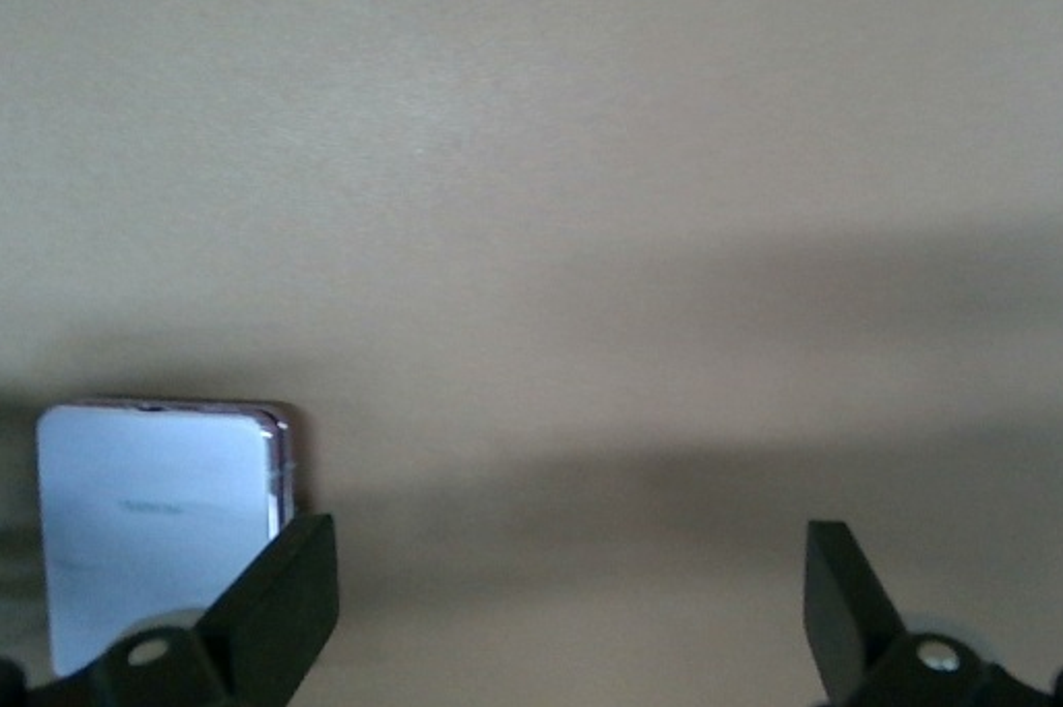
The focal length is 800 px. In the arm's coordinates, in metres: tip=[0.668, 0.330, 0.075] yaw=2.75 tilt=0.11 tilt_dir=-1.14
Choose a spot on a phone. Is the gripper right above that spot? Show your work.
Phone: pixel (152, 524)
Spot straight below the gripper: (615, 433)
Offset right in the image ≈ -0.139 m
Offset up in the image ≈ -0.024 m
Image right, in the arm's axes = (cos(yaw), sin(yaw)) = (cos(2.75), sin(2.75)) = (-0.924, 0.382)
Image up, in the arm's axes = (-sin(yaw), cos(yaw)) = (-0.382, -0.924)
Move = offset right × image right + offset up × image up = -0.139 × (-0.924, 0.382) + (-0.024) × (-0.382, -0.924) = (0.138, -0.031) m
New position = tip + move = (0.668, 0.330) + (0.138, -0.031) = (0.806, 0.299) m
Distance to move = √(0.138² + (-0.031)²) = 0.141 m
Lined up (within 0.02 m)? 0.141 ≥ 0.02, so no
